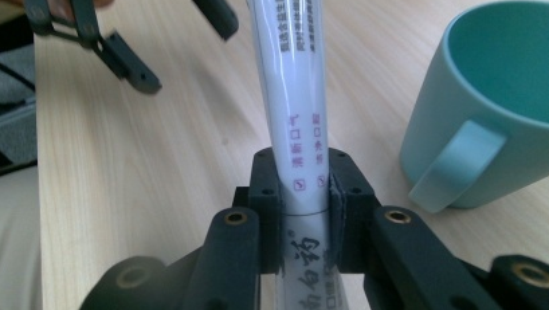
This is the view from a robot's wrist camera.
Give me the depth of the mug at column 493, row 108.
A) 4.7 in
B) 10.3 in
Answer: A
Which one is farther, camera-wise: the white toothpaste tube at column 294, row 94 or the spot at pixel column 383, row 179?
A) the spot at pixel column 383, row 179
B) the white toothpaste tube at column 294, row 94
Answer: A
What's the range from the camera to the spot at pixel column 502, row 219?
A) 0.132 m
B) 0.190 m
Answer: B
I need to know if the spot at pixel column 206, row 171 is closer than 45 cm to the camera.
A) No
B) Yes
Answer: B
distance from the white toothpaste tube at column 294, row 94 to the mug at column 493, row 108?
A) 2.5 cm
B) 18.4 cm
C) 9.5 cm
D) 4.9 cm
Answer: C
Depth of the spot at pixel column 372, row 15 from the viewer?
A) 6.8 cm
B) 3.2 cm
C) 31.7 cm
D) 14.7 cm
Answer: C
